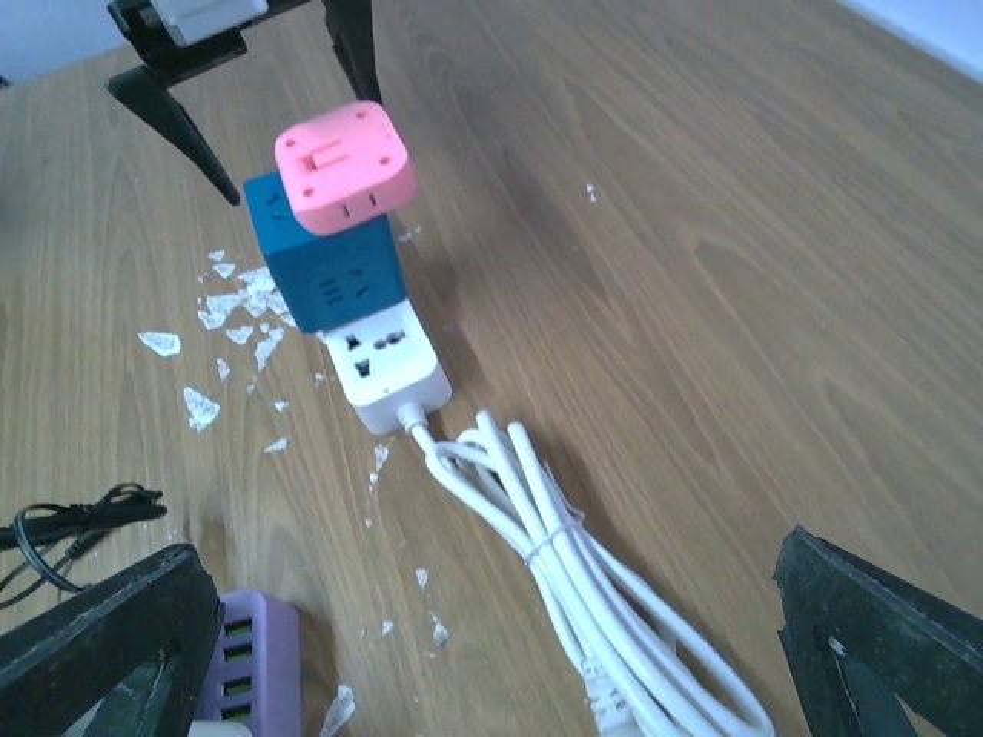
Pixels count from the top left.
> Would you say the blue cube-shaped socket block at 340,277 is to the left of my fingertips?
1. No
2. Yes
2. Yes
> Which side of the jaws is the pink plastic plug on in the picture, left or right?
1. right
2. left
2. left
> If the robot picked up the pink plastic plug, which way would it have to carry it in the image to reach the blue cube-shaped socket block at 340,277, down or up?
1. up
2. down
2. down
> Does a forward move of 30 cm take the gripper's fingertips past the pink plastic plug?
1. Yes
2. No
1. Yes
